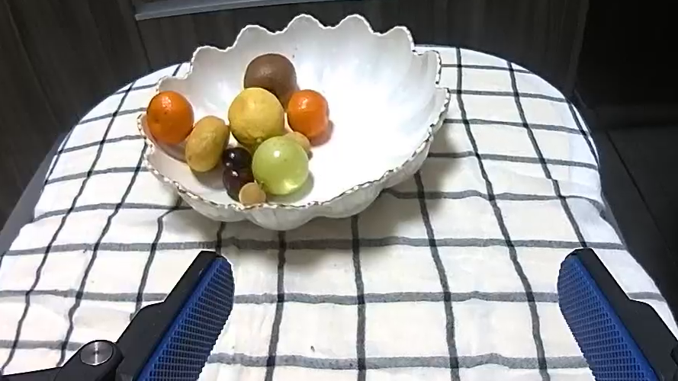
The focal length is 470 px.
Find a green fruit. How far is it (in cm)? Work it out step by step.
Location: (281, 165)
Edge pixels: (260, 145), (301, 186)
Size in pixels = √((301 − 260)² + (186 − 145)²) = 58 px
Physical size ≈ 4.7 cm
Distance from the camera = focal length × physical size ÷ size in pixels = 470 × 4.7 ÷ 58 = 38.1 cm
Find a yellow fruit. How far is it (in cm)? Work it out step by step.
Location: (255, 117)
Edge pixels: (231, 130), (280, 102)
Size in pixels = √((280 − 231)² + (130 − 102)²) = 56 px
Physical size ≈ 5.2 cm
Distance from the camera = focal length × physical size ÷ size in pixels = 470 × 5.2 ÷ 56 = 43.6 cm
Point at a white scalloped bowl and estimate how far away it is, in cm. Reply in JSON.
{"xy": [387, 89], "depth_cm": 48.6}
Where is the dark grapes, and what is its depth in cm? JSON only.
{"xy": [235, 175], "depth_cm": 38.3}
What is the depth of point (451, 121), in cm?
48.0
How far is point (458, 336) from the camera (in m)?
0.295
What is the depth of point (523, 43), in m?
1.010
